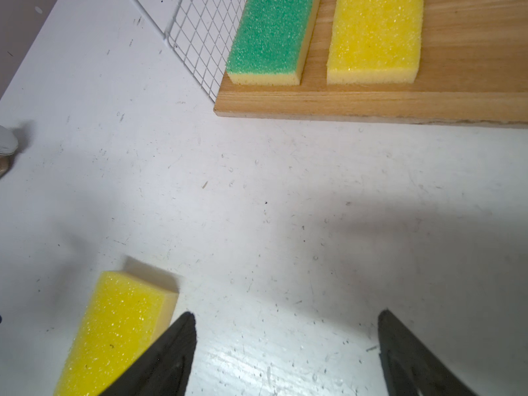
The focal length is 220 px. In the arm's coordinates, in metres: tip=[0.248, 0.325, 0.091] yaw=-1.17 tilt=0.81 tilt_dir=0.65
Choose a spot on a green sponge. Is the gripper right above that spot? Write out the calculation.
Green sponge: at (271, 44)
Going straight down, the gripper lands at: (311, 299)
Offset right in the picture ≈ -0.022 m
Offset up in the picture ≈ 0.200 m
Picture right, in the arm's axes = (cos(yaw), sin(yaw)) = (cos(-1.17), sin(-1.17)) = (0.390, -0.921)
Picture up, in the arm's axes = (-sin(yaw), cos(yaw)) = (0.921, 0.390)
Move = offset right × picture right + offset up × picture up = -0.022 × (0.390, -0.921) + 0.200 × (0.921, 0.390) = (0.176, 0.098) m
Target = tip + move = (0.248, 0.325) + (0.176, 0.098) = (0.424, 0.423) m
Distance to move = √(0.176² + 0.098²) = 0.201 m
Lined up (within 0.02 m)? 0.201 ≥ 0.02, so no
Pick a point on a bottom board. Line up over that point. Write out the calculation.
Bottom board: at (508, 66)
Going straight down, the gripper lands at: (311, 299)
Offset right in the picture ≈ 0.155 m
Offset up in the picture ≈ 0.151 m
Picture right, in the arm's axes = (cos(yaw), sin(yaw)) = (cos(-1.17), sin(-1.17)) = (0.390, -0.921)
Picture up, in the arm's axes = (-sin(yaw), cos(yaw)) = (0.921, 0.390)
Move = offset right × picture right + offset up × picture up = 0.155 × (0.390, -0.921) + 0.151 × (0.921, 0.390) = (0.200, -0.084) m
Target = tip + move = (0.248, 0.325) + (0.200, -0.084) = (0.448, 0.241) m
Distance to move = √(0.200² + (-0.084)²) = 0.217 m
Lined up before the move (within 0.02 m)? 0.217 ≥ 0.02, so no
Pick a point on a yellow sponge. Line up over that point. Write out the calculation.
Yellow sponge: at (376, 30)
Going straight down, the gripper lands at: (311, 299)
Offset right in the picture ≈ 0.066 m
Offset up in the picture ≈ 0.189 m
Picture right, in the arm's axes = (cos(yaw), sin(yaw)) = (cos(-1.17), sin(-1.17)) = (0.390, -0.921)
Picture up, in the arm's axes = (-sin(yaw), cos(yaw)) = (0.921, 0.390)
Move = offset right × picture right + offset up × picture up = 0.066 × (0.390, -0.921) + 0.189 × (0.921, 0.390) = (0.200, 0.013) m
Target = tip + move = (0.248, 0.325) + (0.200, 0.013) = (0.448, 0.338) m
Distance to move = √(0.200² + 0.013²) = 0.200 m
Lined up before the move (within 0.02 m)? 0.200 ≥ 0.02, so no
